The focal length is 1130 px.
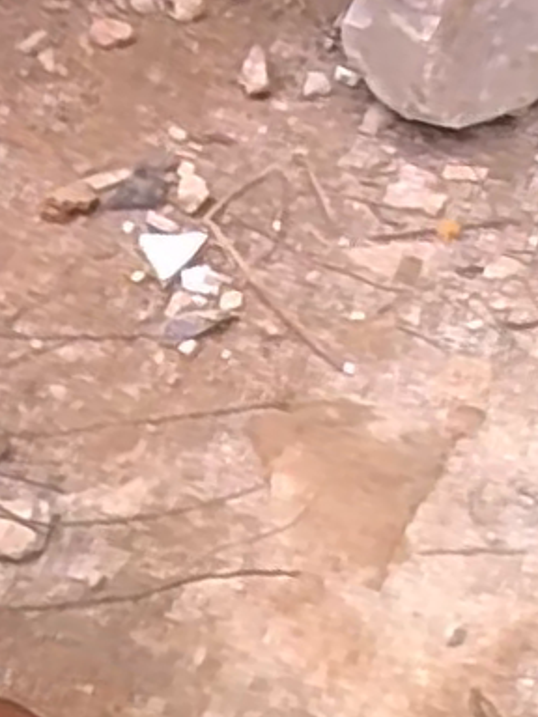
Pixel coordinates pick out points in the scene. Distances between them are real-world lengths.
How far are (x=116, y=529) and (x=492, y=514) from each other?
172mm

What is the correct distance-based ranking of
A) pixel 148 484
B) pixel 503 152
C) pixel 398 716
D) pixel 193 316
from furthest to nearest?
pixel 503 152, pixel 193 316, pixel 148 484, pixel 398 716

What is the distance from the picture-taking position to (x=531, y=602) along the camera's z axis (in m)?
0.484

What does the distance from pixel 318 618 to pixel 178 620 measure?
61 mm

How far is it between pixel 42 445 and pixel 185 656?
0.143 m

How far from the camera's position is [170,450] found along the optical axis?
563mm

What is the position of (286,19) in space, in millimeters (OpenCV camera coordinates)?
(13, -239, 793)

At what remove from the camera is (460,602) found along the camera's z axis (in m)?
0.483

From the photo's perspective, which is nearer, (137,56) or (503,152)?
(503,152)

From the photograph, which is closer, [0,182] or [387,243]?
[387,243]

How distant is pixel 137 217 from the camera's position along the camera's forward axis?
0.681 meters

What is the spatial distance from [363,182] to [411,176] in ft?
0.098

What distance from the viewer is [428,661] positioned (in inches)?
18.55

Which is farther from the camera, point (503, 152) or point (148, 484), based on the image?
point (503, 152)

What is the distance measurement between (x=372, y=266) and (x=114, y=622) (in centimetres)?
24.6

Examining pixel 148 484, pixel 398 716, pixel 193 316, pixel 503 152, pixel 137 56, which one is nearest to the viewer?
pixel 398 716

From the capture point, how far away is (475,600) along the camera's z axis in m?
0.485

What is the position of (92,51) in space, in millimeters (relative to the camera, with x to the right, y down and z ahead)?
(-120, -212, 795)

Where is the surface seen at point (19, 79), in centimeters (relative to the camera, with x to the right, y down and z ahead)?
(-16.6, -18.9, 78.4)

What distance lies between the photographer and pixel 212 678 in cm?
48.0

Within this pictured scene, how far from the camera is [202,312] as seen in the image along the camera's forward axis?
62.3 cm

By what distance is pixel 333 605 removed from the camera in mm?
489

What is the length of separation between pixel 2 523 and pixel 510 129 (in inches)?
15.01
